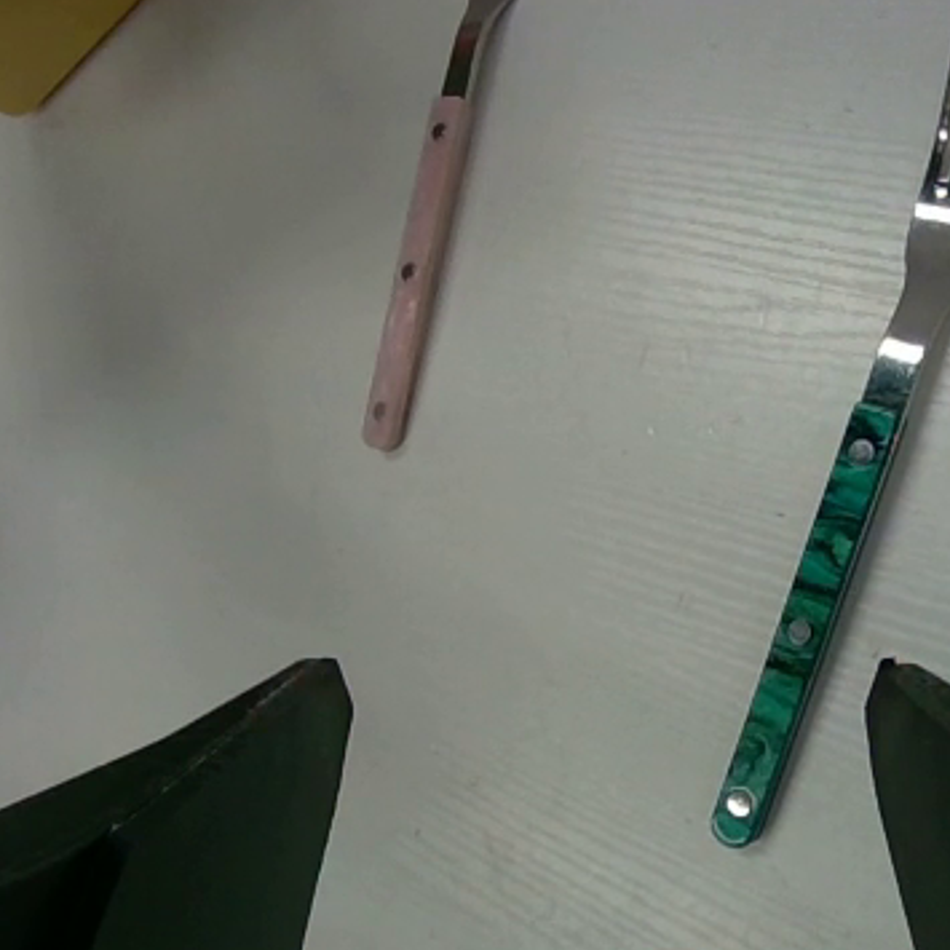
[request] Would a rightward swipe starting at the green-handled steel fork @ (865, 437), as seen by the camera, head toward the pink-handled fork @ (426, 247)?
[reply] no
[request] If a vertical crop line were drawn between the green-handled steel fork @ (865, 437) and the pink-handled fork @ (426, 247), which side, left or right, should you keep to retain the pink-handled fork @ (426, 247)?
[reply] left
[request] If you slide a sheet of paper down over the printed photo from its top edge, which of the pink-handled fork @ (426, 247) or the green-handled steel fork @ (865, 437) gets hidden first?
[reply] the pink-handled fork
